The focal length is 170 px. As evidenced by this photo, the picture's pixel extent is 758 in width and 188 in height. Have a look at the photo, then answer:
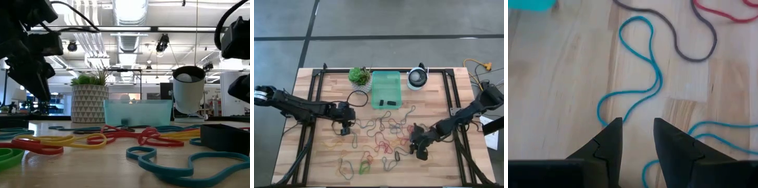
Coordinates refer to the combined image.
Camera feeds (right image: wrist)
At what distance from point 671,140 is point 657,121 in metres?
0.025

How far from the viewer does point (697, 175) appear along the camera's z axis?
0.057 metres

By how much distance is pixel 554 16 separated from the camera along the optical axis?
17.9 cm

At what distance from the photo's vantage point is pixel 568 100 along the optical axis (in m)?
0.163

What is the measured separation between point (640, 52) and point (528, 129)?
135 millimetres

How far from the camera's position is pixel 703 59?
0.181m

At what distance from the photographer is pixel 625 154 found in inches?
6.21

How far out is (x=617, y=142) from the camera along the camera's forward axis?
7.5cm

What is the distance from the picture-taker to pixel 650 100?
6.65 inches

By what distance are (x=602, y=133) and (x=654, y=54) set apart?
0.400 ft

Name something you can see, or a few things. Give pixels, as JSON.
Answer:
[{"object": "blue band", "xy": [658, 78]}]

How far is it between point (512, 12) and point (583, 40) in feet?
0.281

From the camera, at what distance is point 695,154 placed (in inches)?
2.47

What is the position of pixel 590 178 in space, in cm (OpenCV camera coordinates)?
(-0.9, 1.9, 3.7)

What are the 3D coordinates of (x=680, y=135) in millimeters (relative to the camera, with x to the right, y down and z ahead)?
(22, 19, 81)
